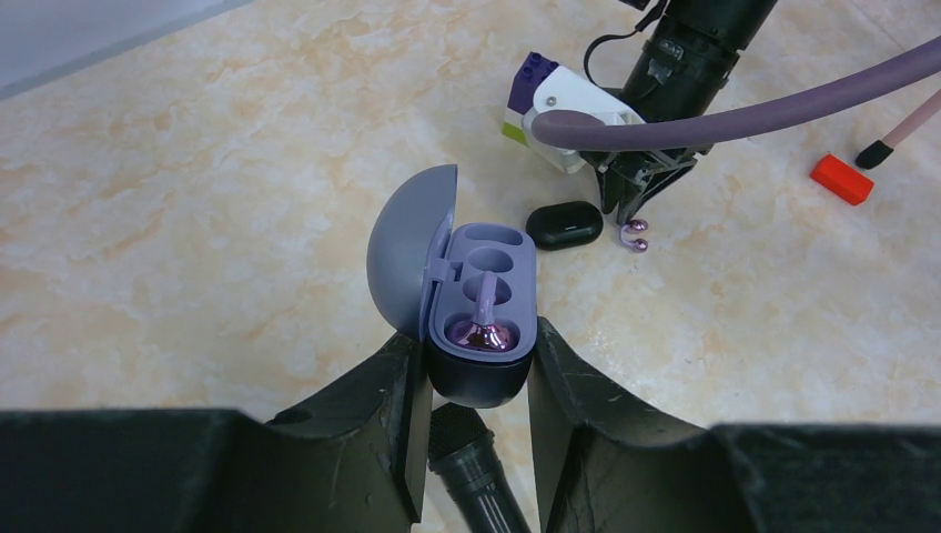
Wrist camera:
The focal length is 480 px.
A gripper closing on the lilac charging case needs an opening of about 60 mm.
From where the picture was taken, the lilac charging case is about 124 mm away.
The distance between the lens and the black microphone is 313 mm.
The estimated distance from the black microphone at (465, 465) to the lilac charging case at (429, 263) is 230 mm.
